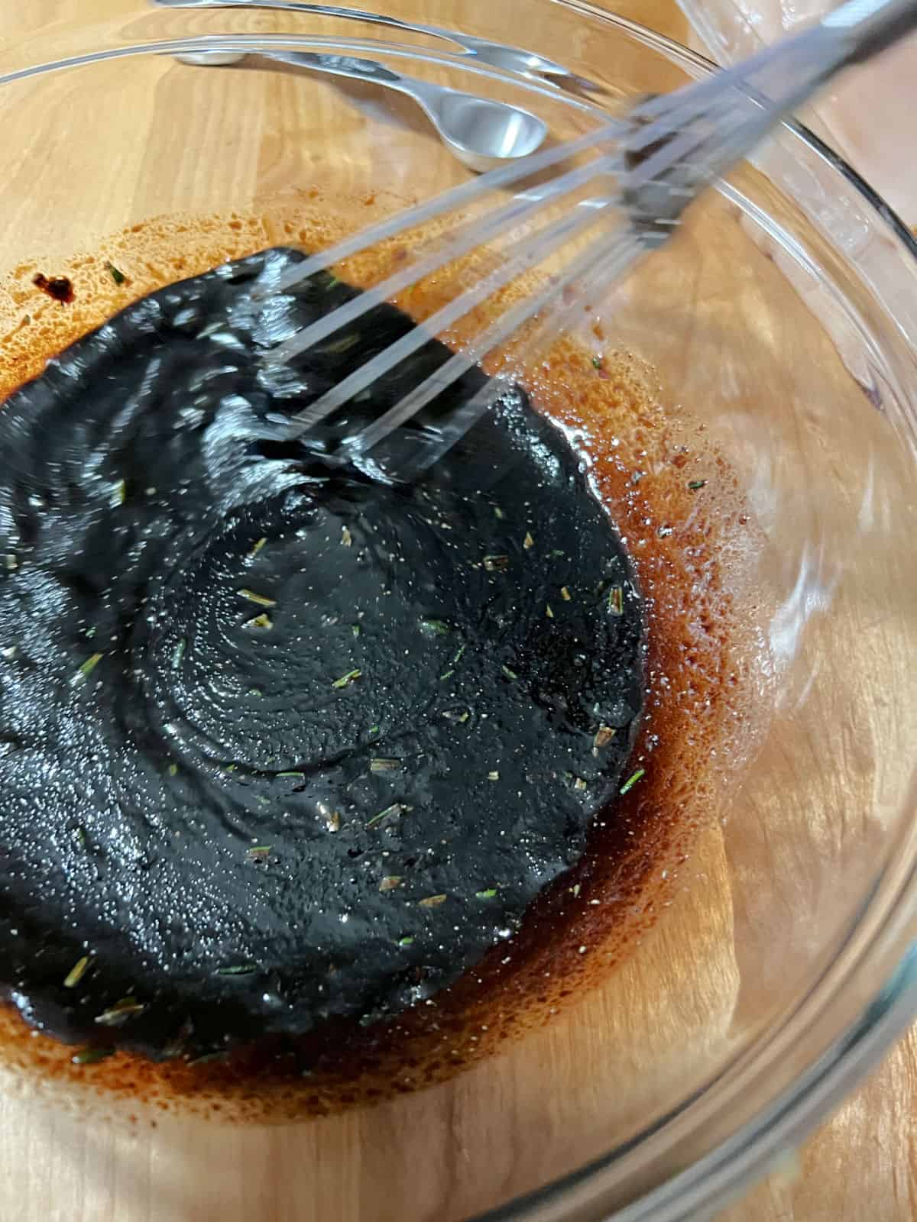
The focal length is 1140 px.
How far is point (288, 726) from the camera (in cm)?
30.8
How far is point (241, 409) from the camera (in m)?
0.335
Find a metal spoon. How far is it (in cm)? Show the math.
Pixel: (439, 103)
Opposite edges: (183, 55), (538, 143)
Apparent size = sqrt((538 - 183)^2 + (143 - 55)^2) = 366 px
Actual size: about 11.0 cm
Depth = focal length * actual size / apparent size = 1140 * 11.0 / 366 = 34.3 cm
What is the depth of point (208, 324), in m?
0.338
